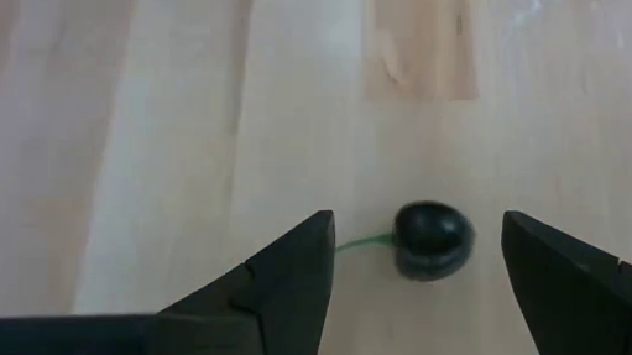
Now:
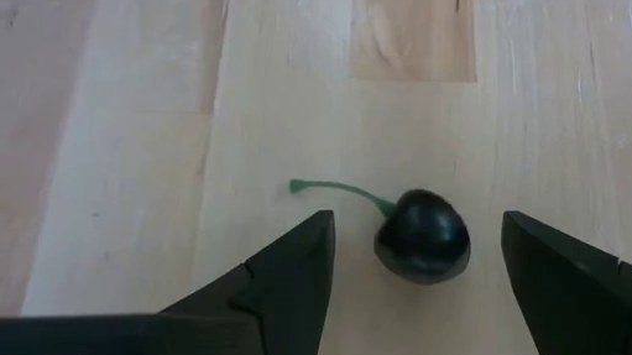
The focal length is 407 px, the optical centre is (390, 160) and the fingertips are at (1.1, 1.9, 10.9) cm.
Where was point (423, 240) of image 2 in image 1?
[430, 243]
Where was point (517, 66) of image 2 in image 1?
[515, 83]
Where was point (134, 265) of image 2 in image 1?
[173, 267]
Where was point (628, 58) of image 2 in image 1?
[617, 74]
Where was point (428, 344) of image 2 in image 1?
[434, 335]
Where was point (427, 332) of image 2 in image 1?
[432, 323]
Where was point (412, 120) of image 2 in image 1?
[419, 136]
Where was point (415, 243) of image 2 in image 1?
[422, 246]
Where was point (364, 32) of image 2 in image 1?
[373, 56]
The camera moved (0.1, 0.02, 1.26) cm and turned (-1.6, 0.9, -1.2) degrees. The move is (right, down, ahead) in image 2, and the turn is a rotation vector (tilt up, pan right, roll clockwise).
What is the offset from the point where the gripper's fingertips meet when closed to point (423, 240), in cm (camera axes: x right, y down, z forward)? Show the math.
In image 1: (430, 243)
Lens distortion: small
Corrected for the turn = (430, 243) rotated by (1.6, -0.9, 1.2) degrees = (422, 232)
Disparity in y = 232 - 240 = -8 px, too small to triangulate
Depth ~ 11.0 cm
Right of the camera = (x - centre x) * depth / focal length = (423 - 390) * 11.0 / 407 = 0.9 cm
Down from the camera = (y - centre y) * depth / focal length = (240 - 160) * 11.0 / 407 = 2.2 cm
Offset = (right, down, depth) - fingertips = (0.9, 2.2, 11.0) - (1.1, 1.9, 10.9) = (-0.2, 0.3, 0.1) cm
Between the fingers? yes
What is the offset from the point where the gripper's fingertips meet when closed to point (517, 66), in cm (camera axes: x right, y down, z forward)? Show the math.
In image 1: (515, 83)
Lens distortion: small
Corrected for the turn = (515, 83) rotated by (1.6, -0.9, 1.2) degrees = (510, 74)
Disparity in y = 74 - 66 = 8 px, too small to triangulate
Depth ~ 13.8 cm
Right of the camera = (x - centre x) * depth / focal length = (517 - 390) * 13.8 / 407 = 4.3 cm
Down from the camera = (y - centre y) * depth / focal length = (66 - 160) * 13.8 / 407 = -3.2 cm
Offset = (right, down, depth) - fingertips = (4.3, -3.2, 13.8) - (1.1, 1.9, 10.9) = (3.2, -5.1, 2.9) cm
Between the fingers? no
